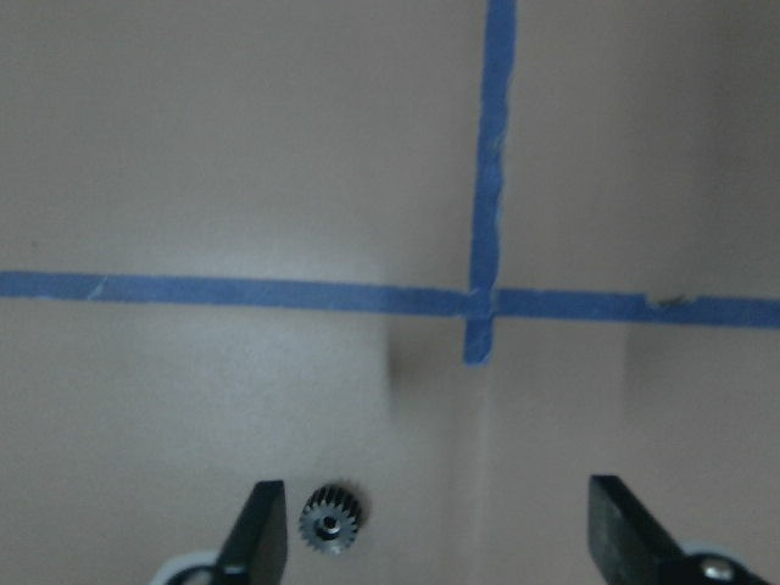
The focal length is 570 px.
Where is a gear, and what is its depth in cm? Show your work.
Location: (332, 512)
Opposite edges: (317, 548), (345, 492)
Size in pixels = √((345 - 317)² + (548 - 492)²) = 63 px
Physical size ≈ 2.2 cm
Distance = focal length × physical size / size in pixels = 570 × 2.2 / 63 = 19.9 cm
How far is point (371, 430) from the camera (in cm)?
20.8
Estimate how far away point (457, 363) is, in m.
0.200
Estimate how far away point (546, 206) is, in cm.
18.8
